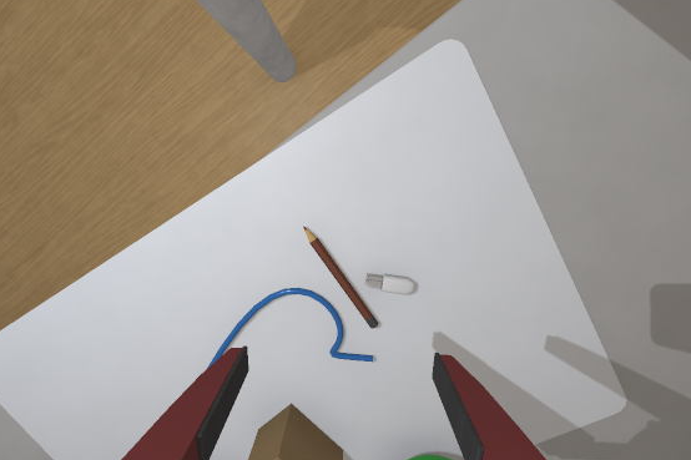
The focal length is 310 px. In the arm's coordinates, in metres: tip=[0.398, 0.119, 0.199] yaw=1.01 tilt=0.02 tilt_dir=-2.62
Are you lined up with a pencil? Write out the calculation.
Pencil: pixel (341, 279)
Where the gripper would land: (346, 245)
Error right in the image ≈ -0.004 m
Error up in the image ≈ -0.031 m
Image right, in the arm's axes = (cos(yaw), sin(yaw)) = (cos(1.01), sin(1.01)) = (0.532, 0.847)
Image up, in the arm's axes = (-sin(yaw), cos(yaw)) = (-0.847, 0.532)
Move = error right · image right + error up · image up = -0.004 · (0.532, 0.847) + (-0.031) · (-0.847, 0.532) = (0.024, -0.020) m
Target = tip + move = (0.398, 0.119) + (0.024, -0.020) = (0.422, 0.099) m
Distance to move = √(0.024² + (-0.020)²) = 0.031 m
Lined up (within 0.02 m)? 0.031 ≥ 0.02, so no
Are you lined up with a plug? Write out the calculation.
Plug: pixel (389, 283)
Where the gripper would land: (346, 245)
Error right in the image ≈ 0.041 m
Error up in the image ≈ -0.031 m
Image right, in the arm's axes = (cos(yaw), sin(yaw)) = (cos(1.01), sin(1.01)) = (0.532, 0.847)
Image up, in the arm's axes = (-sin(yaw), cos(yaw)) = (-0.847, 0.532)
Move = error right · image right + error up · image up = 0.041 · (0.532, 0.847) + (-0.031) · (-0.847, 0.532) = (0.048, 0.018) m
Target = tip + move = (0.398, 0.119) + (0.048, 0.018) = (0.446, 0.137) m
Distance to move = √(0.048² + 0.018²) = 0.051 m
Lined up (within 0.02 m)? 0.051 ≥ 0.02, so no
